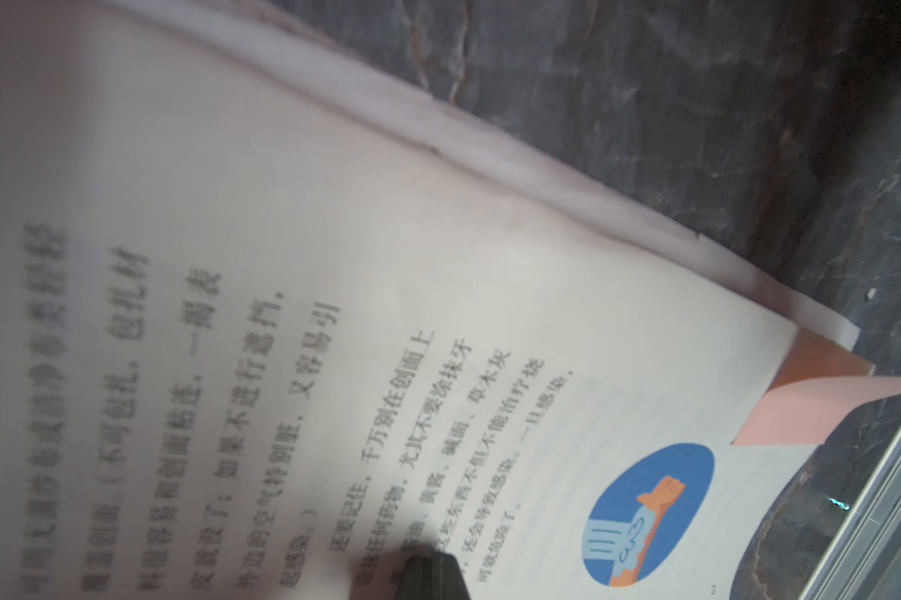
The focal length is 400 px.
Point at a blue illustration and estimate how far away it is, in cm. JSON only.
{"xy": [645, 510], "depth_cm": 11.6}
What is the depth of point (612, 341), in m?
0.09
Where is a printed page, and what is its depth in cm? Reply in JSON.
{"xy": [253, 361], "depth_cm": 6.4}
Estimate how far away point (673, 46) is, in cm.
7.8
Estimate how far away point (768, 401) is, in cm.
11.8
